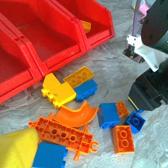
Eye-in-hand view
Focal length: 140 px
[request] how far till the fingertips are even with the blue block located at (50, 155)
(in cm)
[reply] Looks like 6.2 cm.
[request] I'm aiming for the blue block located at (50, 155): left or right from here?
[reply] Looks like left.
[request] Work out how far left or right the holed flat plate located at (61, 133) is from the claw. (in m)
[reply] For the holed flat plate located at (61, 133): 0.071 m left.
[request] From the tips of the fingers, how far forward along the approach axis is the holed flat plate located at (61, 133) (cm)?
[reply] Looks like 9.8 cm.
